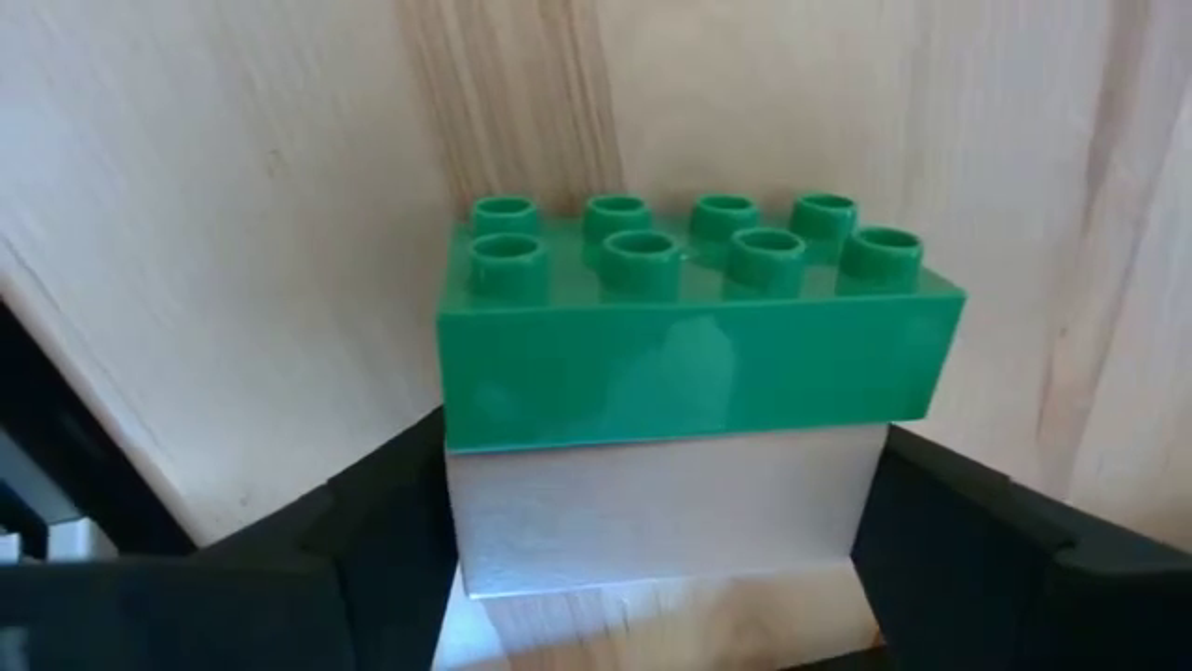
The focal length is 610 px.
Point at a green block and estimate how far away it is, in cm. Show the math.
Location: (643, 327)
Edges: (437, 326), (962, 304)
Apparent span = √((962 - 437)² + (326 - 304)²) = 525 px
Real span ≈ 6.3 cm
Depth = focal length × real span / apparent span = 610 × 6.3 / 525 = 7.3 cm
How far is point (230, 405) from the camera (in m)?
0.10
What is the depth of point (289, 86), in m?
0.08
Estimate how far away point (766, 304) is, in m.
0.07
